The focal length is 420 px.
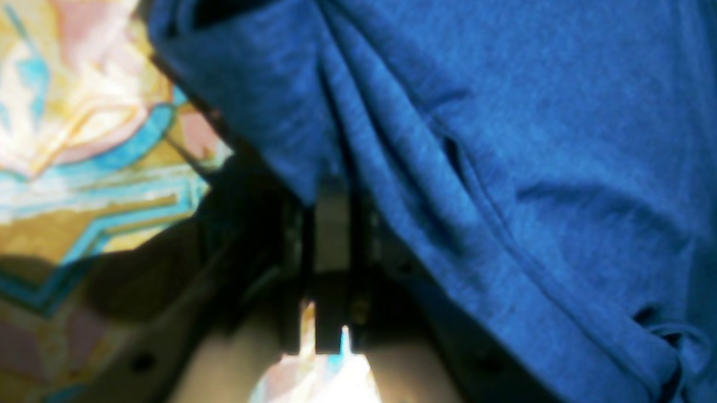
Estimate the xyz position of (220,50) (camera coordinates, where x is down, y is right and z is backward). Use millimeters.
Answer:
(-32, -29, -89)

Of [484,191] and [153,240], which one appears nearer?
[153,240]

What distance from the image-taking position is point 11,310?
2.91 inches

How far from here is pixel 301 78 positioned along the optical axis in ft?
0.334

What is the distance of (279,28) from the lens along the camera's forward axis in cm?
9.6

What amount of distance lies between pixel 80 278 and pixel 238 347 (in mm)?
36

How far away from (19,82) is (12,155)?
0.014m

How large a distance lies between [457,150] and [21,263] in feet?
0.414

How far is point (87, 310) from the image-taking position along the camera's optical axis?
82mm

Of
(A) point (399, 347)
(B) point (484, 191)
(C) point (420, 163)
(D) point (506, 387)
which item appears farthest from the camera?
(B) point (484, 191)

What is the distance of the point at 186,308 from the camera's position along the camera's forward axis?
0.235 ft

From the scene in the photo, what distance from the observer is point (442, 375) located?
64mm

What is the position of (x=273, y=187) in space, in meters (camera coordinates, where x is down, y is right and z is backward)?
(-0.003, -0.022, -0.104)

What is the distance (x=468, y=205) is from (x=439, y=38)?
0.056 meters

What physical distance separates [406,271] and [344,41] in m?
0.065

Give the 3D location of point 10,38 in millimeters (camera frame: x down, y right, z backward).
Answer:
(-30, -65, -75)

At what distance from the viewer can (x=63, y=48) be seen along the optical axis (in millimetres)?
80

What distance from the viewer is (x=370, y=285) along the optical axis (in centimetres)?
9.0

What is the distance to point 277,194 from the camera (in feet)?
0.341

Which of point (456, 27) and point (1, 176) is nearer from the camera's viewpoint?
point (1, 176)

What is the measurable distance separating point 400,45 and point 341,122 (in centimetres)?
3.4

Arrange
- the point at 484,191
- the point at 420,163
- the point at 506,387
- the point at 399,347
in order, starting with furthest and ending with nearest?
1. the point at 484,191
2. the point at 420,163
3. the point at 399,347
4. the point at 506,387

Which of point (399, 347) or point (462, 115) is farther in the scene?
point (462, 115)
